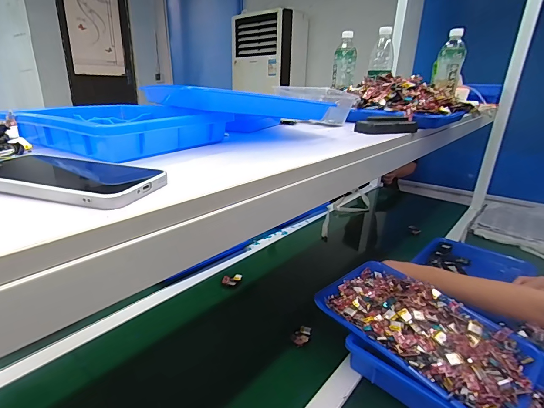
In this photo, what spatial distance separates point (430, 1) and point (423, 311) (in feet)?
6.044

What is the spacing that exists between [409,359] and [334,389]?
0.134 metres

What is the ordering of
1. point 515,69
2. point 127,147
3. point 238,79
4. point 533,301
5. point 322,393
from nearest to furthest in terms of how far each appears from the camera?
point 127,147
point 322,393
point 533,301
point 515,69
point 238,79

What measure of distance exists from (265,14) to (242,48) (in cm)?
27.9

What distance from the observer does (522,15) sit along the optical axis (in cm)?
122.4

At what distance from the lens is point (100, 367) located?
0.583 m

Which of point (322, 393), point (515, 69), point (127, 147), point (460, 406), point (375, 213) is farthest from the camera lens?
point (375, 213)

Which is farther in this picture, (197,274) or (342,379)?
(197,274)

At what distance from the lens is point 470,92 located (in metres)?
1.208

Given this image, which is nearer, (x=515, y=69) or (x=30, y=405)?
(x=30, y=405)

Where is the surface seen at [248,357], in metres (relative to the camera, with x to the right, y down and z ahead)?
(-0.050, 0.313, 0.660)

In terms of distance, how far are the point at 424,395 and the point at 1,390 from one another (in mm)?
683

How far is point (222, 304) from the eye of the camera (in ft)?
2.562

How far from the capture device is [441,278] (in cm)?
80.3

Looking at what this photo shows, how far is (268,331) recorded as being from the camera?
70.8 cm

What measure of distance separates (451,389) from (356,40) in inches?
68.72

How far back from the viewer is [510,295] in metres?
0.690

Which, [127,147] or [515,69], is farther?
[515,69]

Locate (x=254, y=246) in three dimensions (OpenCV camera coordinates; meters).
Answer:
(-0.060, 0.135, 1.039)

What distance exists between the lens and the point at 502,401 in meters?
0.506

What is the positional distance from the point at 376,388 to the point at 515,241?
0.855m

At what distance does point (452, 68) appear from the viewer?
939 mm

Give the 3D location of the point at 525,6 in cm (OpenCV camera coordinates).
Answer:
(85.7, -67.8, 121.6)
